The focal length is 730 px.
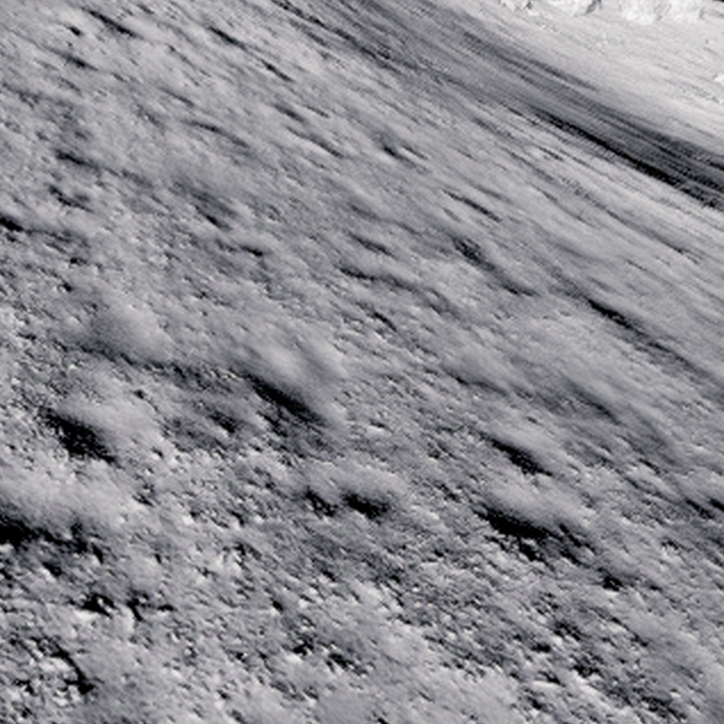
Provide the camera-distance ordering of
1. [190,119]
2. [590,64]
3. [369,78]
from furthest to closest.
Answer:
[590,64], [369,78], [190,119]

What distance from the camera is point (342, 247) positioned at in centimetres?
986

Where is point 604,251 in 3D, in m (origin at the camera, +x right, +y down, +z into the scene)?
(4.28, -1.99, 13.77)

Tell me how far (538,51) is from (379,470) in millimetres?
41526

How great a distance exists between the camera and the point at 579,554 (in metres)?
6.37

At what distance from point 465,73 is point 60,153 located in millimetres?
18419

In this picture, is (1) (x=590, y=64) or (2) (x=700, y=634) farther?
(1) (x=590, y=64)

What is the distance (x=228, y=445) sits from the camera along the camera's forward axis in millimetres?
5880

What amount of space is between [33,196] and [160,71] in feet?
20.7

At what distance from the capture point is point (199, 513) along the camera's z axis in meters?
5.18

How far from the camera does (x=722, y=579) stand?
22.4ft

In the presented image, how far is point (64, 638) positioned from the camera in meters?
4.05

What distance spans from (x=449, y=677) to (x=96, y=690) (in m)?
2.26

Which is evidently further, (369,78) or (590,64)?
(590,64)

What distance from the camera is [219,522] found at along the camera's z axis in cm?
519

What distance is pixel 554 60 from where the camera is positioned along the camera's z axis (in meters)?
41.8

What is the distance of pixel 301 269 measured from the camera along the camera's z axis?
8889mm

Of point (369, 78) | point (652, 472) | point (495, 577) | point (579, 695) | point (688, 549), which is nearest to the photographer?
point (579, 695)

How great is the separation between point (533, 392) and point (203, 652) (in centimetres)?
516

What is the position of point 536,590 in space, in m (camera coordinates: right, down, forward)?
(1.31, 1.77, 5.82)

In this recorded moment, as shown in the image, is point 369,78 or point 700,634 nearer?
point 700,634

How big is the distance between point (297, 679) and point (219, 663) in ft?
1.60

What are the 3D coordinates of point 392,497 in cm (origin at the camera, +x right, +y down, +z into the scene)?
(23, 112, 609)
